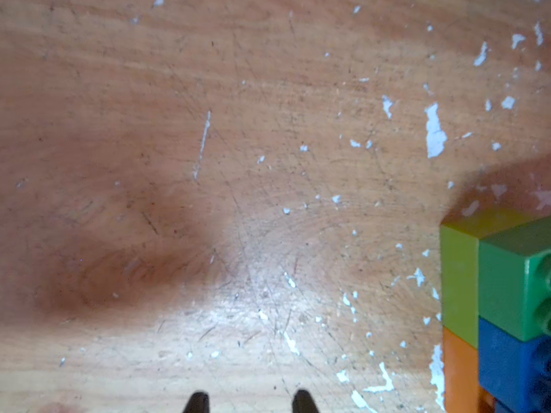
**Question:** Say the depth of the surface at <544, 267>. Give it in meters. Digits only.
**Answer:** 0.125

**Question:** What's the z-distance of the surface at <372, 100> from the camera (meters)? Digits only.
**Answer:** 0.133

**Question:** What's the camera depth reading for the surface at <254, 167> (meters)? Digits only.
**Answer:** 0.123

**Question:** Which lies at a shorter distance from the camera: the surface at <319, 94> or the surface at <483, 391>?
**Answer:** surface at <319, 94>

